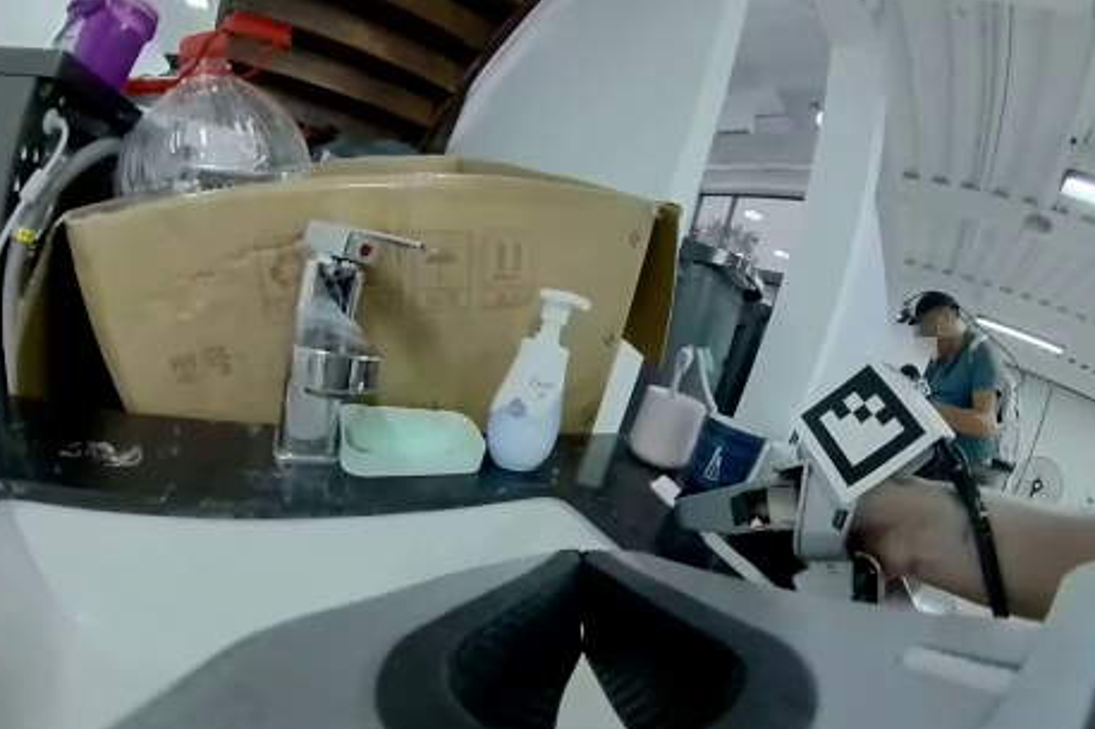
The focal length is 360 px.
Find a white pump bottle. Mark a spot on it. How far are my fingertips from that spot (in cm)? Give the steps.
Where the fingertips would meet: pixel (602, 545), depth ≈ 11.0 cm
White pump bottle: pixel (524, 400), depth ≈ 31.2 cm
Ahead = object depth - fingertip depth = 31.2 - 11.0 = 20.2 cm
Right of the fingertips ≈ -5.4 cm
Down from the fingertips ≈ -3.5 cm
Total distance = √(ahead² + right² + down²) = √(20.2² + (-5.4)² + (-3.5)²) = 21.2 cm
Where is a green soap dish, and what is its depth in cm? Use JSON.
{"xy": [412, 440], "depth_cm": 27.5}
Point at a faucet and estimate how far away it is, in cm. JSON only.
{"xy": [331, 345], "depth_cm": 14.2}
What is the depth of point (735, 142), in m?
3.89
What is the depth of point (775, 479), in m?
0.21
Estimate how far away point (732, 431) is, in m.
0.37
